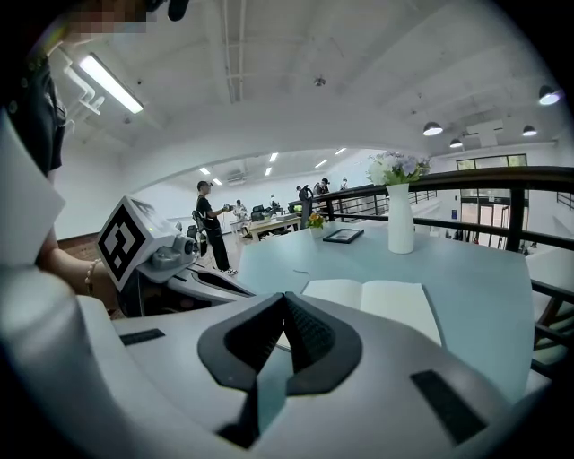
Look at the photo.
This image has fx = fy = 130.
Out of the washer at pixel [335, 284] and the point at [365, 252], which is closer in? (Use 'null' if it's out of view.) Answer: null
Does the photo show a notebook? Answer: Yes
